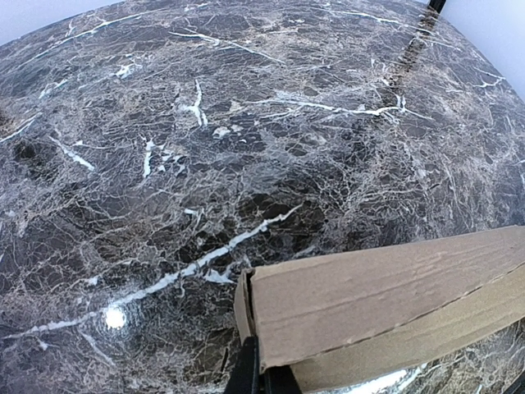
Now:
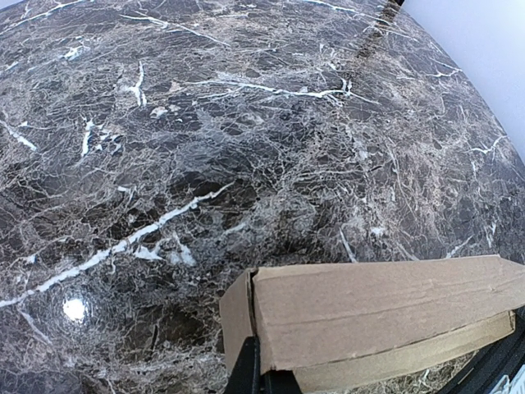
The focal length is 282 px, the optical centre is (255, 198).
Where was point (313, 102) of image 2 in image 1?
[372, 120]
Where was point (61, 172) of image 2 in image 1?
[123, 193]
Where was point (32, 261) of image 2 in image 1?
[94, 283]
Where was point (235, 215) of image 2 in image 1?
[305, 237]
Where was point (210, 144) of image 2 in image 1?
[276, 166]
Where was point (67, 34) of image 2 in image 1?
[116, 51]
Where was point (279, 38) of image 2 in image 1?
[331, 54]
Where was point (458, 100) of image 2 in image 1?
[505, 110]
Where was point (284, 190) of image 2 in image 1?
[350, 212]
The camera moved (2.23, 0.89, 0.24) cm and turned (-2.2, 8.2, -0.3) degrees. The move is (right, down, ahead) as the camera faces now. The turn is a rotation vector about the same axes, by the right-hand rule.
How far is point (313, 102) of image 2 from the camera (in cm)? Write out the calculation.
Same point in image 1: (372, 120)
Lens distortion: too large to triangulate
Depth ≈ 28.5 cm
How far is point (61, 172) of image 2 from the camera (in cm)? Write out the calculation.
Same point in image 1: (123, 193)
Lens distortion: too large to triangulate
Depth ≈ 19.7 cm
